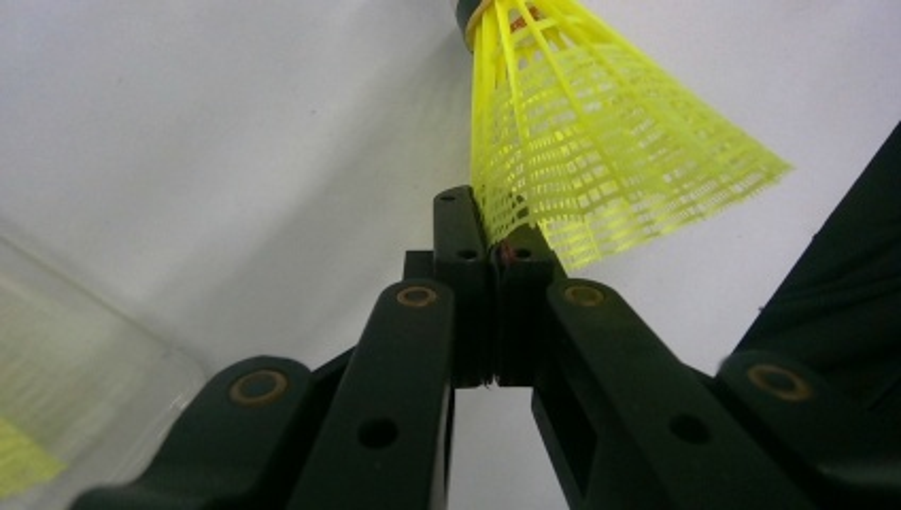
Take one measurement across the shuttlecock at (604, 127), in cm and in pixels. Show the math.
Physical span ≈ 4.0 cm
Endpoints: (532, 222), (655, 62)
Apparent span = √((655 - 532)² + (222 - 62)²) = 202 px
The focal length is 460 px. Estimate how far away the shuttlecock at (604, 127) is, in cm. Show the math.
Depth = focal length · physical span / apparent span = 460 · 4.0 / 202 = 9.1 cm
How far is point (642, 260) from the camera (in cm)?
15.8
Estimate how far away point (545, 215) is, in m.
0.093
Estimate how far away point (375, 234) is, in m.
0.132
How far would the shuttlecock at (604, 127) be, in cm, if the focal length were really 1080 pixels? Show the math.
Depth = focal length · physical span / apparent span = 1080 · 4.0 / 202 = 21.4 cm
